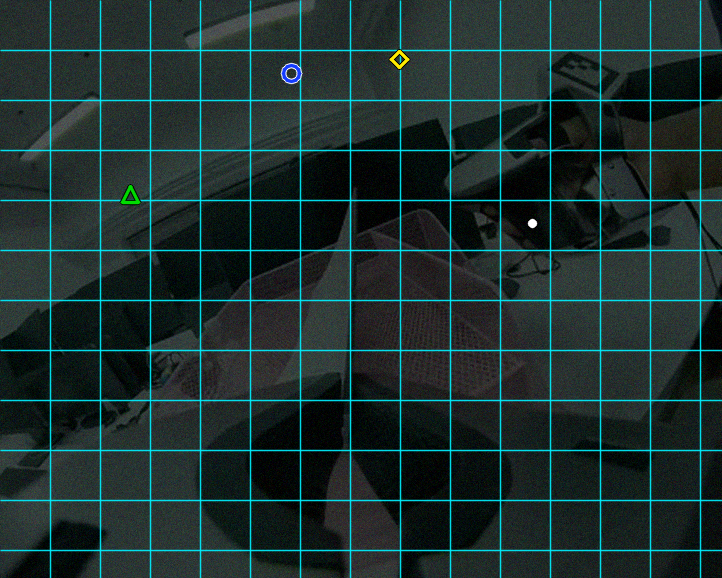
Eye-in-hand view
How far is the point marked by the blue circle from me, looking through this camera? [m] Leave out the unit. 2.39
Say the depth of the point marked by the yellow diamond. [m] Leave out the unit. 2.23
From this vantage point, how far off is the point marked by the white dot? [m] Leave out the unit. 0.20
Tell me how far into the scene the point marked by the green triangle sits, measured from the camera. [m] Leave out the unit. 2.35
